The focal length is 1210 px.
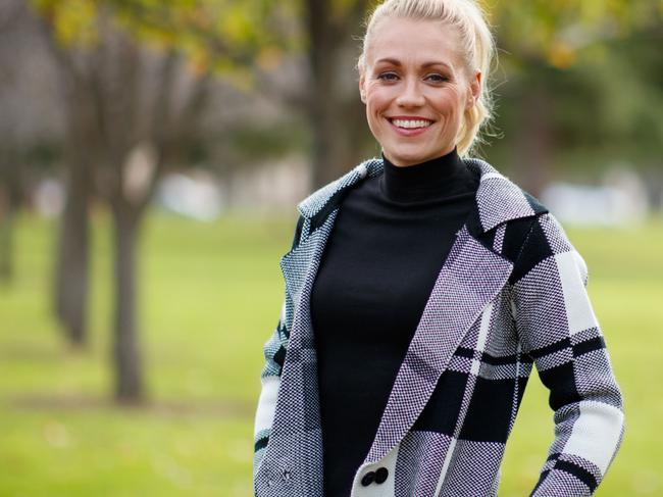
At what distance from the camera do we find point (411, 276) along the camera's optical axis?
2.53 meters

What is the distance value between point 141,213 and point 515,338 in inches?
298

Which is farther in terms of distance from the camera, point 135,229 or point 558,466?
point 135,229

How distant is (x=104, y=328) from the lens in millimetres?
16359

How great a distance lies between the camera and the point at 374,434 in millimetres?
2535

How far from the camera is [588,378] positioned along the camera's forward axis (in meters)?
2.38

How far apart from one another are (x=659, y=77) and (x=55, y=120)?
14.9 m

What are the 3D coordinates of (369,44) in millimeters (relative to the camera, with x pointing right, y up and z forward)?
(82, 439, 2596)

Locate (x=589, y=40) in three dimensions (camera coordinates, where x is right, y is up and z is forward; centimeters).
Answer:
(376, 304, 1761)

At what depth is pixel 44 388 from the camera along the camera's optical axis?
1086 cm

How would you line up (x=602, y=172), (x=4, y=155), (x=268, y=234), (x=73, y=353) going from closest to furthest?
1. (x=73, y=353)
2. (x=4, y=155)
3. (x=268, y=234)
4. (x=602, y=172)

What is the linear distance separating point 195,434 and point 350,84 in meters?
5.44

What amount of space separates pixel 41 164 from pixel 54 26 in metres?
34.3

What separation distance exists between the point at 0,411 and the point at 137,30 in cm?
311

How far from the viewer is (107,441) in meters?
8.06

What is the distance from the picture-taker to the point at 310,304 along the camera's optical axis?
2.68m

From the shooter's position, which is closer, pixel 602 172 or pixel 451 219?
pixel 451 219

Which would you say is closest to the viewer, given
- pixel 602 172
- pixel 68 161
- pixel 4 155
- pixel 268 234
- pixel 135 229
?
pixel 135 229

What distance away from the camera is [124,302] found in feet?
32.3

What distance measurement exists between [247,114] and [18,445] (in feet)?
72.2

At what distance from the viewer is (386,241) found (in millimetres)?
2633

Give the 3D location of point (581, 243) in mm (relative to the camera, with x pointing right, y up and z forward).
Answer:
(7156, 146, 34469)

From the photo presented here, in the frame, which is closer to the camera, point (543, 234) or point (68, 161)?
point (543, 234)
